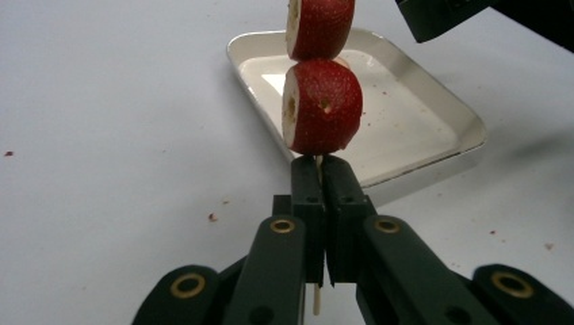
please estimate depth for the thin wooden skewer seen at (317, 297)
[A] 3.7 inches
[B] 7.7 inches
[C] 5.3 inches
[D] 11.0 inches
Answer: A
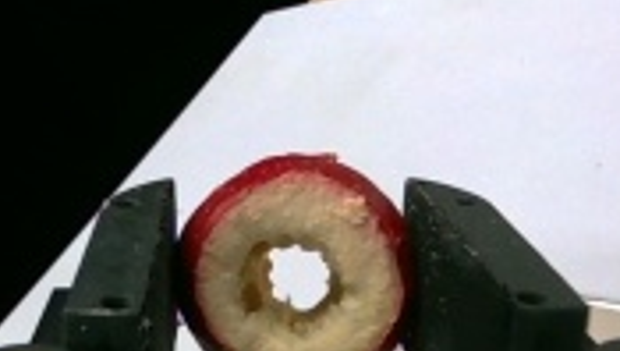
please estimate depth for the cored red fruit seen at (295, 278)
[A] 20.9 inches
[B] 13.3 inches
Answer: B
